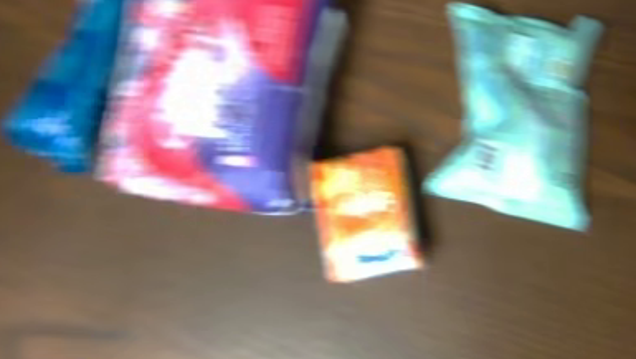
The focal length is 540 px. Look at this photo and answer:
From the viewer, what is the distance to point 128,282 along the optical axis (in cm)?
37.6

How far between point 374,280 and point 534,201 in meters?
0.11

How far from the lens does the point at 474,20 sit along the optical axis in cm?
31.7

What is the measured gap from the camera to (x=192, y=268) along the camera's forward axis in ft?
1.20

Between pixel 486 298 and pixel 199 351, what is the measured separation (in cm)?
18.9

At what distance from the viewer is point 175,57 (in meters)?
0.32

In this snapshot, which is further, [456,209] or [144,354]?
[144,354]

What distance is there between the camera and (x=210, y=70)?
1.025 feet

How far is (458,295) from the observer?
31.9 cm

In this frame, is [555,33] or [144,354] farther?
[144,354]

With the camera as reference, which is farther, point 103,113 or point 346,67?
point 103,113

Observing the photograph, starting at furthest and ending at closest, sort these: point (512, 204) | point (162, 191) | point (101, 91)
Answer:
point (101, 91)
point (162, 191)
point (512, 204)

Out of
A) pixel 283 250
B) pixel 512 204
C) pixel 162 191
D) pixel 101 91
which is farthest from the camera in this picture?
pixel 101 91

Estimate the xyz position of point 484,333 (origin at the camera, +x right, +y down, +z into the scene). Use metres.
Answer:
(0.100, 0.092, 0.312)

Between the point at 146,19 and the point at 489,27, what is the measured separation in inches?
8.11

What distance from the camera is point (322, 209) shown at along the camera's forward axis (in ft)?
1.05

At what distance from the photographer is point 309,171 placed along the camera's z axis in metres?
0.33

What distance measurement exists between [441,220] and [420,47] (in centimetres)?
11.3

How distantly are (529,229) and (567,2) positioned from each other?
0.14m

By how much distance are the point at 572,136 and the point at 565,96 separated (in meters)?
0.02

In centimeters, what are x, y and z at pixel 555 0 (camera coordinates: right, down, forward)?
(14.9, -11.1, 33.0)

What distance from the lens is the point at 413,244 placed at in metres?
0.31

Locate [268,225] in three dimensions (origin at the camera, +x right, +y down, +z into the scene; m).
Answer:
(-0.032, 0.031, 0.356)
